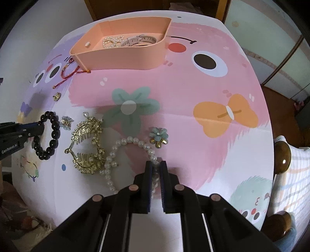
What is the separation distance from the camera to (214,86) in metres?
0.152

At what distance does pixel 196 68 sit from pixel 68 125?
0.223 m

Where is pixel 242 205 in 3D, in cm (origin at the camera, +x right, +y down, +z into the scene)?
(12.0, 9.9, 10.7)

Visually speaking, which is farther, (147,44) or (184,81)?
(147,44)

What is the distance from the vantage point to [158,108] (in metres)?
0.147

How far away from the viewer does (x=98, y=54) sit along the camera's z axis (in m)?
0.134

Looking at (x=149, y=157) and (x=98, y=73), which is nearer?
(x=149, y=157)

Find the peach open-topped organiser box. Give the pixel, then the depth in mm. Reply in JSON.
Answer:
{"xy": [124, 58], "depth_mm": 143}

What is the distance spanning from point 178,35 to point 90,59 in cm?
18.6

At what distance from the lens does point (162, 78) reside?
0.158 meters

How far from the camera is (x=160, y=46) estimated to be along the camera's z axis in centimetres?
12.8

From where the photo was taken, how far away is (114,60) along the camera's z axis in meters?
0.148

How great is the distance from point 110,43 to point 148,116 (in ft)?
0.668

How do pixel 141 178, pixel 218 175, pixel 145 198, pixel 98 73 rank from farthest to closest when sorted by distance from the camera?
pixel 98 73 → pixel 218 175 → pixel 141 178 → pixel 145 198

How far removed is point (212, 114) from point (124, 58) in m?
0.146

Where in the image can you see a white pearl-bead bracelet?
(124, 152)

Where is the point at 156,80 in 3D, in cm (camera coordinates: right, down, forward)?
(0.2, -7.5, 15.8)

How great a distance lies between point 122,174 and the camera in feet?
0.425

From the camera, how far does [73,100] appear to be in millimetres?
161
